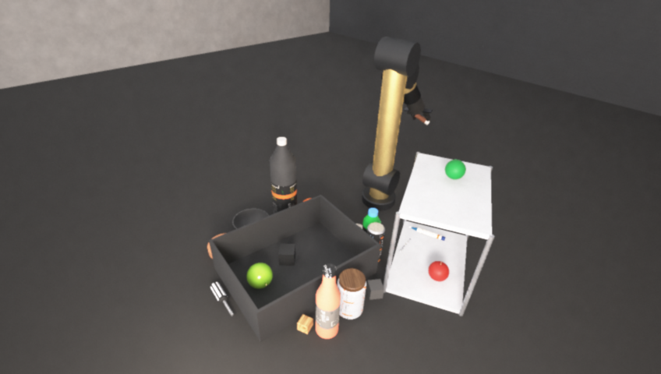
| the bottle located at (283, 177) observed depth | 46.6 inches |
| the screwdriver located at (220, 295) camera depth | 38.9 inches |
| lens-to-cube located at (305, 324) distance | 36.1 inches |
| camera range to point (209, 172) | 60.7 inches |
